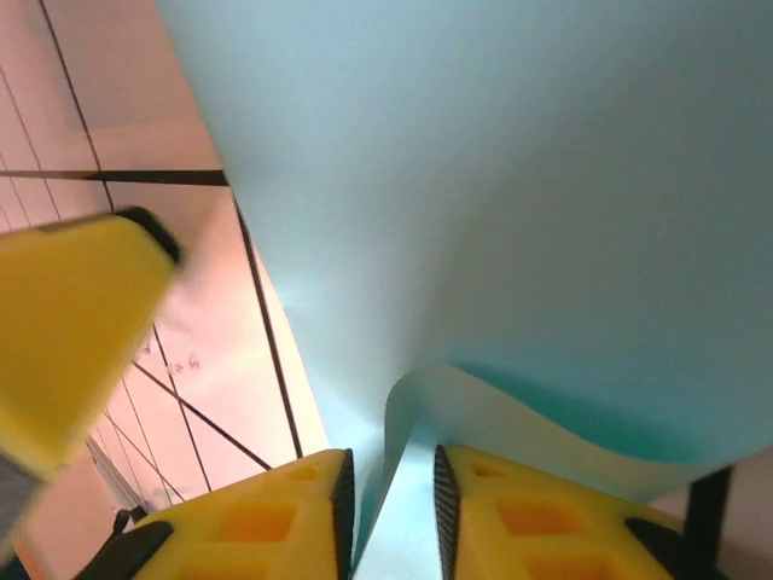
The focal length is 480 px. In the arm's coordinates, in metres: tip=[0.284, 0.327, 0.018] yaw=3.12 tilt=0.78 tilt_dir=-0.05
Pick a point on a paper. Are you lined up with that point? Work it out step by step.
Paper: pixel (507, 181)
Spot straight below the gripper: (406, 463)
Gap right in the picture ≈ 0.016 m
Gap up in the picture ≈ 0.056 m
Picture right, in the arm's axes = (cos(yaw), sin(yaw)) = (cos(3.12), sin(3.12)) = (-1.000, 0.022)
Picture up, in the arm's axes = (-sin(yaw), cos(yaw)) = (-0.022, -1.000)
Move = gap right * picture right + gap up * picture up = 0.016 * (-1.000, 0.022) + 0.056 * (-0.022, -1.000) = (-0.017, -0.056) m
Target = tip + move = (0.284, 0.327) + (-0.017, -0.056) = (0.267, 0.271) m
Distance to move = sqrt((-0.017)^2 + (-0.056)^2) = 0.059 m
Lined up (within 0.02 m)? 0.059 >= 0.02, so no
